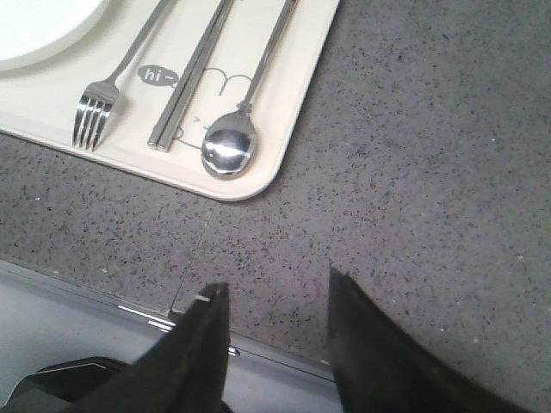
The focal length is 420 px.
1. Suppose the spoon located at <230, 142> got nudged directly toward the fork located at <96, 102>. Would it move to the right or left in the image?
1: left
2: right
1
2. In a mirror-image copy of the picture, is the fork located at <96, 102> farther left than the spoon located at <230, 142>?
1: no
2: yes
1
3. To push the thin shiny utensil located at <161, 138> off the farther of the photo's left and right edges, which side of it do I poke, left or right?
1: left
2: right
1
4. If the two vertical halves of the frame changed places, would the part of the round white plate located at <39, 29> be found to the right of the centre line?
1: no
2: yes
2
